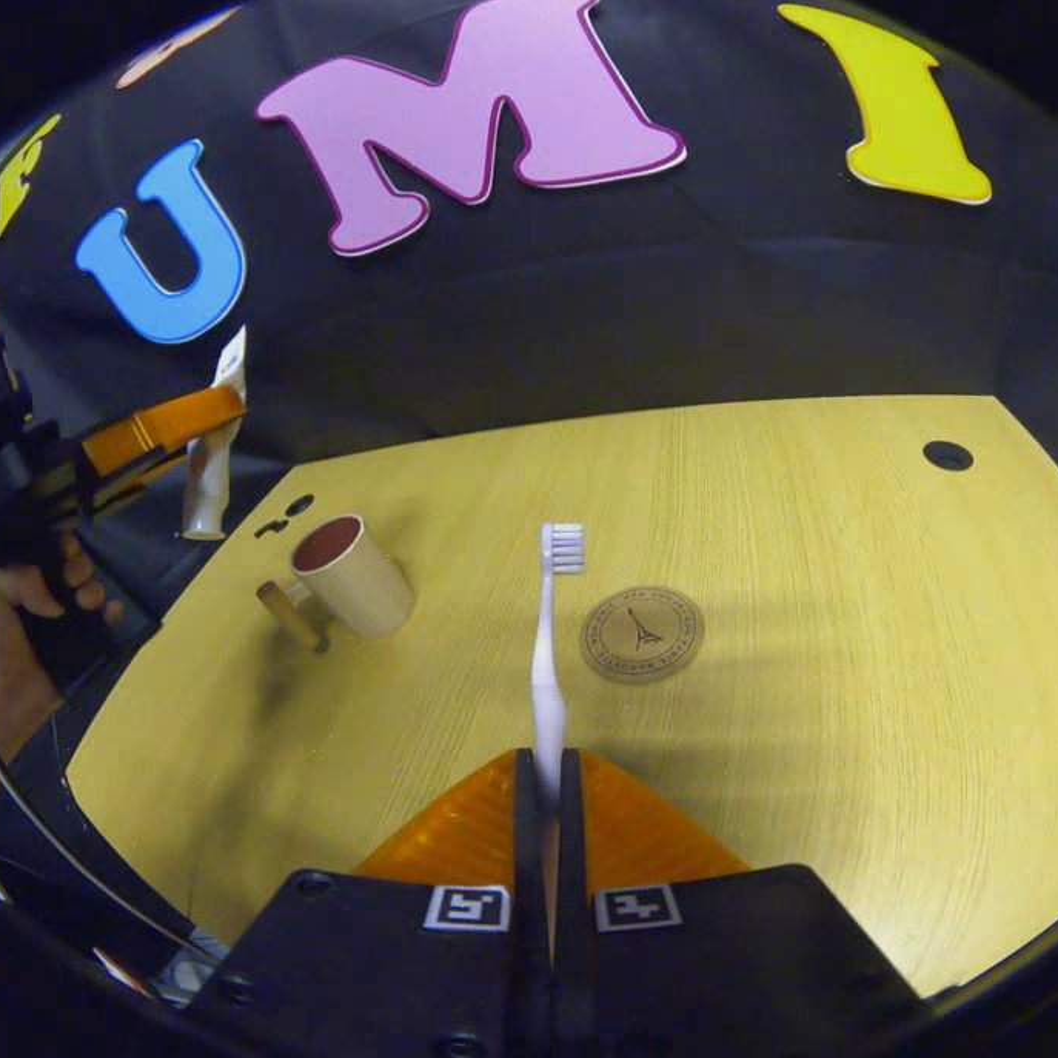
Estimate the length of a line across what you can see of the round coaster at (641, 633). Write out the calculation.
Actual span ≈ 8.6 cm
Opposite edges: (581, 636), (701, 636)
Span in the image = 701 − 581 = 120 px
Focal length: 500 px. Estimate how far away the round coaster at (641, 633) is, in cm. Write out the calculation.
Distance from the camera = focal length × actual span ÷ span in the image = 500 × 8.6 ÷ 120 = 35.8 cm
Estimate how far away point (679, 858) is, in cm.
7.6
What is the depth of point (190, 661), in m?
0.484
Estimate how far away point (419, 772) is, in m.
0.299
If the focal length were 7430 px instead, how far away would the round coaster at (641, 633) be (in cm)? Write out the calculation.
Distance from the camera = focal length × actual span ÷ span in the image = 7430 × 8.6 ÷ 120 = 532.5 cm
